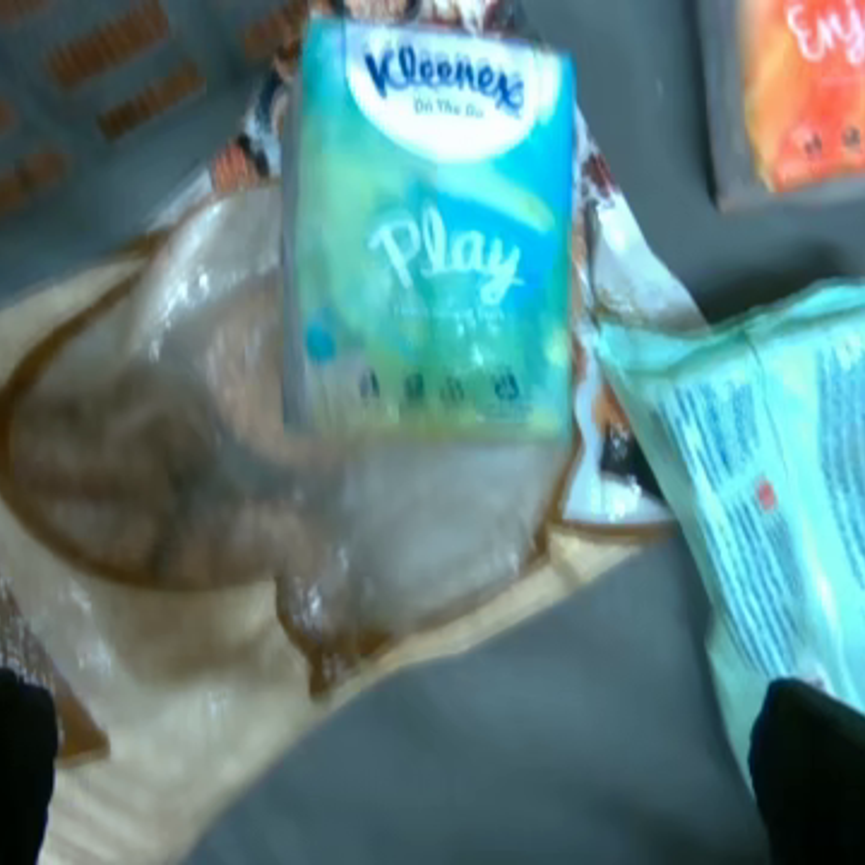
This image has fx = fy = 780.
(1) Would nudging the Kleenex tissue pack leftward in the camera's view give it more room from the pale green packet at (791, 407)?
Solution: yes
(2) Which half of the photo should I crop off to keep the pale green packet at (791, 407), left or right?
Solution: left
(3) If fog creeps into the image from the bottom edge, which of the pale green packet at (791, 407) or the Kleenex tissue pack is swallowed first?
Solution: the pale green packet
